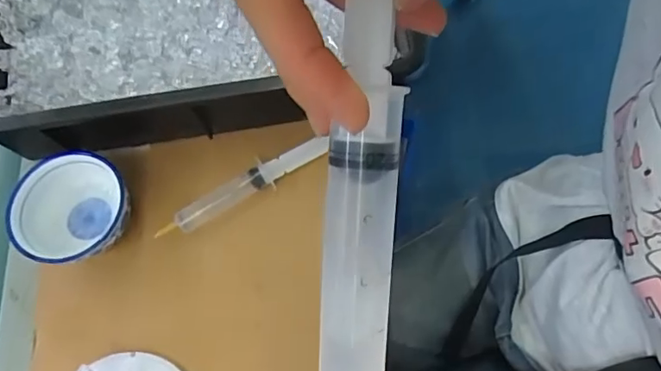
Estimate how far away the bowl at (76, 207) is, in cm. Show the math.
Edges: (6, 210), (130, 209)
Physical size ≈ 11.0 cm
Size in the image = √((130 - 6)² + (210 - 209)²) = 124 px
Focal length ≈ 530 px
Distance from the camera = focal length · physical size / size in the image = 530 · 11.0 / 124 = 47.0 cm
